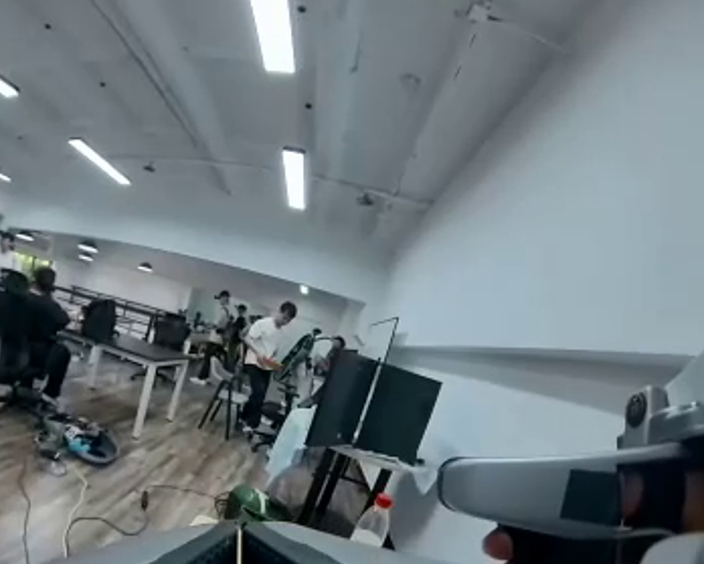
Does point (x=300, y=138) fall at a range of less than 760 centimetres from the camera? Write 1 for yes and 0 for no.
1
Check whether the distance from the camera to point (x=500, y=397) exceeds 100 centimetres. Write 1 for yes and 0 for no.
1
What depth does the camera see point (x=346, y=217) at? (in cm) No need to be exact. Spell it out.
Four hundred eighty-three centimetres
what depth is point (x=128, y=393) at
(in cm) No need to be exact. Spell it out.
Two hundred seventy-four centimetres
